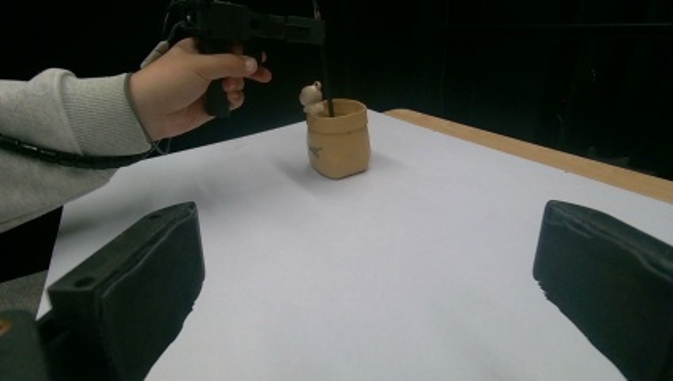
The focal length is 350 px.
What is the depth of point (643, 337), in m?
0.06
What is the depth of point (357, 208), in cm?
35.3
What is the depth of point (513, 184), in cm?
37.4
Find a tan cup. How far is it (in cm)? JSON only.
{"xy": [337, 137], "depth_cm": 39.0}
